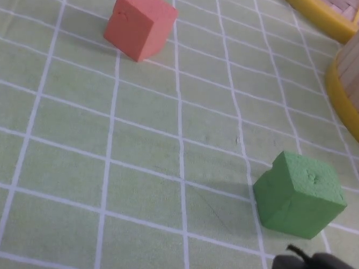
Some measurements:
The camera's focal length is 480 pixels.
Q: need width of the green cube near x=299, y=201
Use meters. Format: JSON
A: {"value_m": 0.046}
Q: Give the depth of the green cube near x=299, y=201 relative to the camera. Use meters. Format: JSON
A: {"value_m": 0.273}
